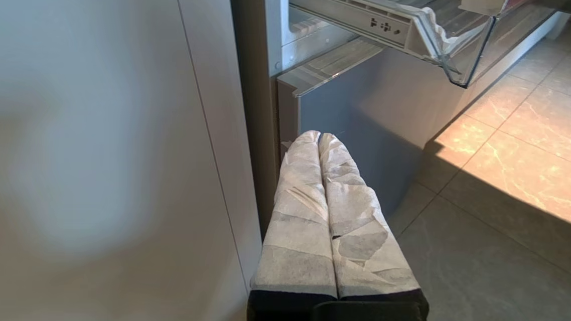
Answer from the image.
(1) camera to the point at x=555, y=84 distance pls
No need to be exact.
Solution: It's roughly 183 centimeters from the lens.
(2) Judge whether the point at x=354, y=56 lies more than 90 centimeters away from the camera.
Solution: no
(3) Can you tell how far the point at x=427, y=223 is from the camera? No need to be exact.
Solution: Looks like 122 centimeters.
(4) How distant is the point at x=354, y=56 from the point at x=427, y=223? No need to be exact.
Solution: Roughly 90 centimeters.
